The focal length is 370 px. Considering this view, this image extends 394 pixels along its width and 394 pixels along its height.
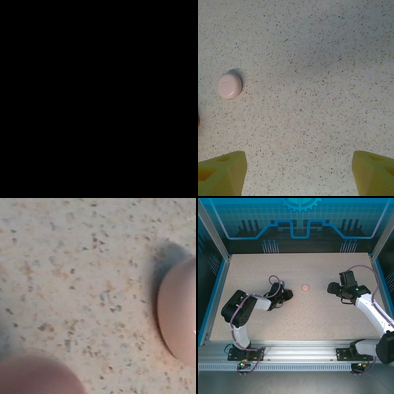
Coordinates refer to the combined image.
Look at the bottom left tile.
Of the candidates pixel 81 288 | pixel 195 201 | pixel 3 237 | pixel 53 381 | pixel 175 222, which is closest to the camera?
pixel 53 381

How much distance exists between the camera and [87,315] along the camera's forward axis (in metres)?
0.138

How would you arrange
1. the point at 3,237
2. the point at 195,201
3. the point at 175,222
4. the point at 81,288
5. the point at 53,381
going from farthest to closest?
the point at 195,201, the point at 175,222, the point at 81,288, the point at 3,237, the point at 53,381

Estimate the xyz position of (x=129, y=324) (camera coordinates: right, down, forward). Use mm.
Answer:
(12, 12, 156)

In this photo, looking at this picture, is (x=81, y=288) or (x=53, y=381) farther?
(x=81, y=288)

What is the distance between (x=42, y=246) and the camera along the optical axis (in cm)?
12.9

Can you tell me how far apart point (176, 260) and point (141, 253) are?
2.9 centimetres

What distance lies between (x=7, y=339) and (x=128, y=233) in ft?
0.266

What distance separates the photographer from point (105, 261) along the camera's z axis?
0.153m

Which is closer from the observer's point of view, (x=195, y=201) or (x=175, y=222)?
(x=175, y=222)

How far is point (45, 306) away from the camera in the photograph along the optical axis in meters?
0.124

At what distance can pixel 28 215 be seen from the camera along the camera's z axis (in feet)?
0.415

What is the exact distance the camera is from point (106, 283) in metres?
0.150

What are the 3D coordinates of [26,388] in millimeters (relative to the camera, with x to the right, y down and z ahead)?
(-11, 15, 58)

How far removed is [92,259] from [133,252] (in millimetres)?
27

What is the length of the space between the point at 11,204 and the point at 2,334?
4.4 cm

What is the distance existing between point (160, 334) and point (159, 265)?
1.28 inches

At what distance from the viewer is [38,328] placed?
12.0 centimetres

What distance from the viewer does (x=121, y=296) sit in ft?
0.510

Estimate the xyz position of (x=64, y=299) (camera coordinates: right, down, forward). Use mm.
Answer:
(-12, 1, 131)

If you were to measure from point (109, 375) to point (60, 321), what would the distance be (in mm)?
30

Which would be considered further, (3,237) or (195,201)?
(195,201)

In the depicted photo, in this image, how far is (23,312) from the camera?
11.7 centimetres
